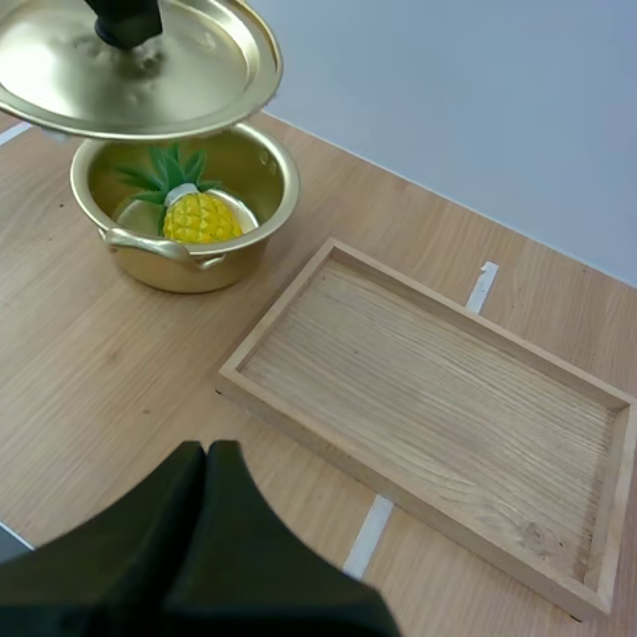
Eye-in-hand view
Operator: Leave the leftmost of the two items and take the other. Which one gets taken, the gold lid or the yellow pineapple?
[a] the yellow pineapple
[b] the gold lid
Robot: [a] the yellow pineapple
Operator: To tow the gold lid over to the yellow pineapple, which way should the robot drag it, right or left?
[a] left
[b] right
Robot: [b] right
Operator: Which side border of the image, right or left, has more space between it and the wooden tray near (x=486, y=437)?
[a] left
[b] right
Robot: [a] left
